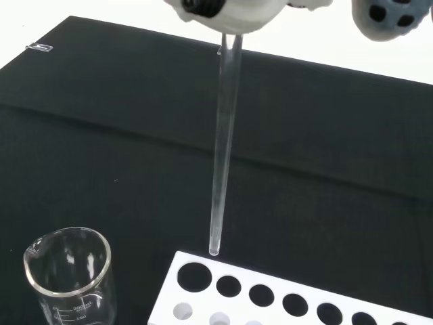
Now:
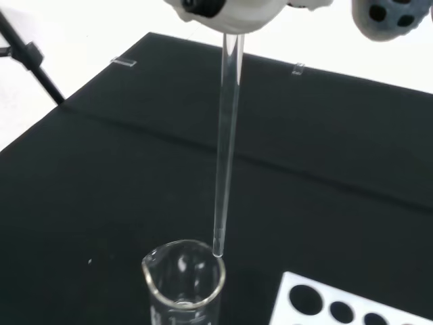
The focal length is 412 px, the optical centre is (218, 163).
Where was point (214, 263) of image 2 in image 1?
[102, 248]
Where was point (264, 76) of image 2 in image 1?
[189, 58]
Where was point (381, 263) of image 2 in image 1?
[288, 236]
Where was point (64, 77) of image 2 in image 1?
out of view
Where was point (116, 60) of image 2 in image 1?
[32, 46]
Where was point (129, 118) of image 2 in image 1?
[41, 105]
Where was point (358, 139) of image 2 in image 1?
[278, 117]
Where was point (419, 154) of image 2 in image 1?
[334, 129]
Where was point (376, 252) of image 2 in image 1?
[285, 226]
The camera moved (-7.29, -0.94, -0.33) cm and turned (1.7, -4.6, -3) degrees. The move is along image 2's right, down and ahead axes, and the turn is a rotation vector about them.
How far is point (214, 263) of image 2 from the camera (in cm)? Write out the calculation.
Match in image 1: (102, 248)
Lens distortion: small
Without the rotation = (102, 248) rotated by (-1.7, 4.6, 3) degrees = (132, 254)
Parallax in x = 132 - 214 = -82 px
Pixels from centre = 132 - 218 = -86 px
Depth = (focal length * move right - pixels from centre * move ahead) / parallax = (412 * (-7.29) - (-86) * (-0.33)) / (-82) = (-3003.48 - 28.38) / (-82) = -3031.86 / (-82) = 37.0 cm
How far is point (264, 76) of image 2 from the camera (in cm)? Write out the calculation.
Match in image 1: (189, 58)
Lens distortion: small
Without the rotation = (189, 58) rotated by (-1.7, 4.6, 3) degrees = (227, 71)
Parallax in x = 227 - 264 = -37 px
Pixels from centre = 227 - 218 = 9 px
Depth = (focal length * move right - pixels from centre * move ahead) / parallax = (412 * (-7.29) - 9 * (-0.33)) / (-37) = (-3003.48 - (-2.97)) / (-37) = -3000.51 / (-37) = 81.1 cm
